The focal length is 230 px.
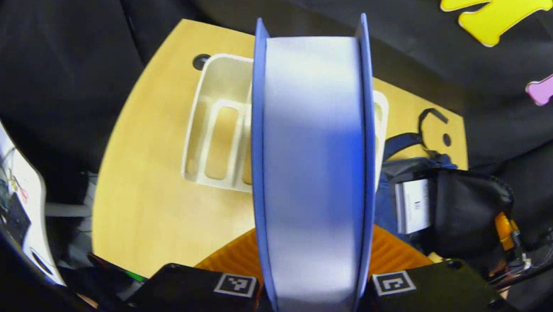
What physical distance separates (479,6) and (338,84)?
49.5 cm

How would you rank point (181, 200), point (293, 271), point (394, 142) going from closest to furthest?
point (293, 271) → point (181, 200) → point (394, 142)

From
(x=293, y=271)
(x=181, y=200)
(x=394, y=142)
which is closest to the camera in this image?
(x=293, y=271)

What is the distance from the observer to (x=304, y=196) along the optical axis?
0.086 metres

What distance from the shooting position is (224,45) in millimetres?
511

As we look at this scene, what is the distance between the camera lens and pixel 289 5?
15.66 inches

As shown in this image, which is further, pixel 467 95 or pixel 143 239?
pixel 467 95

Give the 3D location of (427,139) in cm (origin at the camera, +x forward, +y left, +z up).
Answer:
(58.2, -46.3, 4.4)

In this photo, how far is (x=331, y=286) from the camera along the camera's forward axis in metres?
0.087

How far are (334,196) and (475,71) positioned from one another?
2.125 feet

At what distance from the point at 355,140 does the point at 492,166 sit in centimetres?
99.3

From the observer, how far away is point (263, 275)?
8.5 centimetres

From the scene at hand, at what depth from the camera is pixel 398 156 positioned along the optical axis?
534 millimetres

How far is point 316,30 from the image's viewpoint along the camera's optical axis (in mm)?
460

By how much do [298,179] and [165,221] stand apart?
41.6cm

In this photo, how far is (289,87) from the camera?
85 millimetres

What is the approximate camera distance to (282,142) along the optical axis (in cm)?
8.6

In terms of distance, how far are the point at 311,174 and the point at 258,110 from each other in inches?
1.35

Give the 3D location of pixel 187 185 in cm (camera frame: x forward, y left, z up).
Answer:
(43.0, 18.1, -7.2)

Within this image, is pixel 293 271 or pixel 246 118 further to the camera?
pixel 246 118

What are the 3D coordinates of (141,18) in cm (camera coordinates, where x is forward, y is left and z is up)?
(50.4, 47.2, 47.0)

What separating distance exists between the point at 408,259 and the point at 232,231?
0.392 metres

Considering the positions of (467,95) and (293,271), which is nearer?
(293,271)
